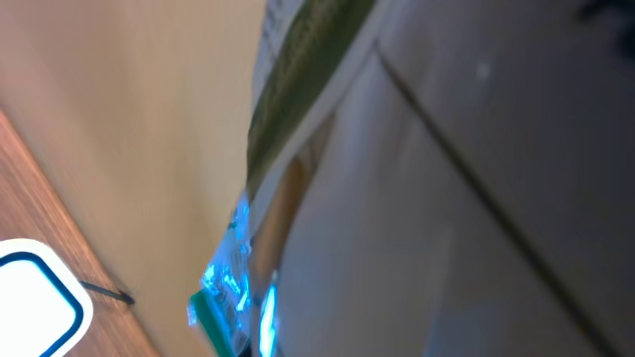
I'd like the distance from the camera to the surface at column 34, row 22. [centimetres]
~25.8 cm

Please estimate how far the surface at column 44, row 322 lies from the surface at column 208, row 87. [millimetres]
~197 mm

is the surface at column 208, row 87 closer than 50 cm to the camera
yep

